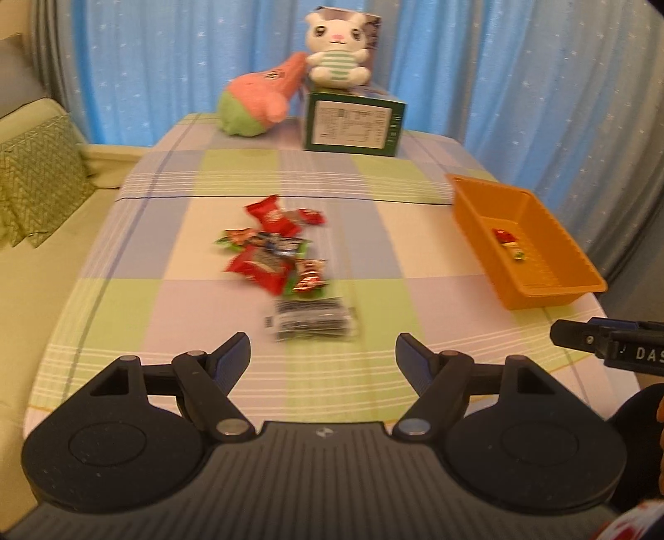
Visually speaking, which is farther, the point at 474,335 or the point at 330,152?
the point at 330,152

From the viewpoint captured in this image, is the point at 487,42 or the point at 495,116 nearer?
the point at 487,42

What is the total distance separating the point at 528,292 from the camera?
29.8cm

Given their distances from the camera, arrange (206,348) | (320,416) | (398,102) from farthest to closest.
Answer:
(398,102), (206,348), (320,416)

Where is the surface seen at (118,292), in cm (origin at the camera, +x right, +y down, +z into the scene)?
(-23.9, 3.4, 30.3)

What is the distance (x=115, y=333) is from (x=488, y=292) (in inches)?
18.14

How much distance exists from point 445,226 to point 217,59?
84.8 centimetres

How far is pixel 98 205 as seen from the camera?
3.027ft

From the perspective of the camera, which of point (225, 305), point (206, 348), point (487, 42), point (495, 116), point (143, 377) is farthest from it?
point (495, 116)

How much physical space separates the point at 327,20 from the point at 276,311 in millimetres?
604

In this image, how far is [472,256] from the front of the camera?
435 millimetres

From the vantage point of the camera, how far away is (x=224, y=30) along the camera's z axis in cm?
71.1

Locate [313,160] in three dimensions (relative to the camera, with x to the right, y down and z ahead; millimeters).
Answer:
(-20, -198, 577)

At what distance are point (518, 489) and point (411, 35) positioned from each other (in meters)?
0.995

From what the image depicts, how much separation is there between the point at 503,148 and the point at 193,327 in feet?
3.418

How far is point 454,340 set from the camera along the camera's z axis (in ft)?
1.054

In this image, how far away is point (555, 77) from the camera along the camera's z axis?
2.109ft

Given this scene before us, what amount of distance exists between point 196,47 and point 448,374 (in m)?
1.095

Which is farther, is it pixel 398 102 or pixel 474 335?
pixel 398 102

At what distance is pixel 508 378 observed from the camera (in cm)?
7.3

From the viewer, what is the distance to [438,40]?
0.714 m

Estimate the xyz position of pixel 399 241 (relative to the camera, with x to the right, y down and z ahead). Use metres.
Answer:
(0.108, -0.031, 0.435)

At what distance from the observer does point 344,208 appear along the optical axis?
18.66 inches
